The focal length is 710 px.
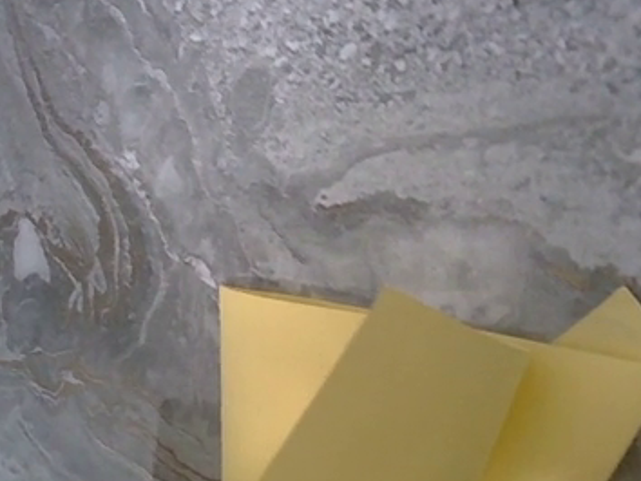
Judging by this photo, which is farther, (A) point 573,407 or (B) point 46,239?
(B) point 46,239

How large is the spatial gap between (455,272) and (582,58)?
3.2 centimetres

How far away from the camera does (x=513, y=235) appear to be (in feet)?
0.316

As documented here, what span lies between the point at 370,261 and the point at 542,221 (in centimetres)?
2.9

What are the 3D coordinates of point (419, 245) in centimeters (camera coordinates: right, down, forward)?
(1.5, 0.1, 10.7)

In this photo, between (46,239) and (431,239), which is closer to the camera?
(431,239)

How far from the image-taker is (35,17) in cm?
18.1

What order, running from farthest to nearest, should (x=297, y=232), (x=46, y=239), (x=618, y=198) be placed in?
(x=46, y=239)
(x=297, y=232)
(x=618, y=198)

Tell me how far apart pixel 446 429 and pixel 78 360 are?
0.373ft

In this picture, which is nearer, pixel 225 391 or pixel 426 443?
pixel 426 443

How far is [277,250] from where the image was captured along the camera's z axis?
127 millimetres

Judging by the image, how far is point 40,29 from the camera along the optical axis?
0.592ft

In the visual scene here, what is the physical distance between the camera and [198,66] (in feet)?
0.456

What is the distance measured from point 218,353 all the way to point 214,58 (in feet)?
0.187

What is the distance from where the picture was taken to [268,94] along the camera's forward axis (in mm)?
126

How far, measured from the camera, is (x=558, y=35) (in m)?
0.091

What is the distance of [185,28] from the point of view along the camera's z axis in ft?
0.462

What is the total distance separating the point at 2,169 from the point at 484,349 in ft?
0.518

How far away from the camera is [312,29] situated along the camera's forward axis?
0.119 meters

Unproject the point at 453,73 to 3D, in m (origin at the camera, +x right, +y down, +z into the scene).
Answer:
(0.018, -0.023, 0.102)

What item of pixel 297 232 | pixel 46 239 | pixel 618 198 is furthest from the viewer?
pixel 46 239

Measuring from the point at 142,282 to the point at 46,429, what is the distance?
70 mm

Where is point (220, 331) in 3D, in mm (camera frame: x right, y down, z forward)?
(-20, 18, 139)
